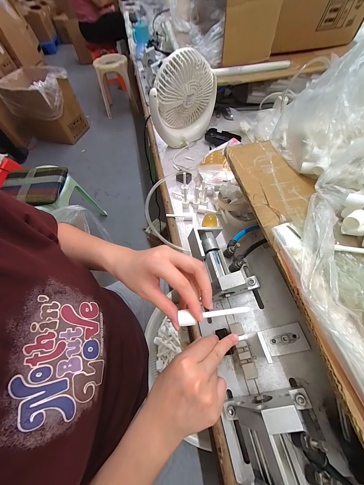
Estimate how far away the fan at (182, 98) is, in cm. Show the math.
Edge pixels: (198, 51), (167, 145)
Physical size ≈ 28.2 cm
Apparent size = √((198 − 167)² + (145 − 51)²) = 99 px
Focal length ≈ 190 px
Depth = focal length × physical size ÷ apparent size = 190 × 28.2 ÷ 99 = 54.1 cm
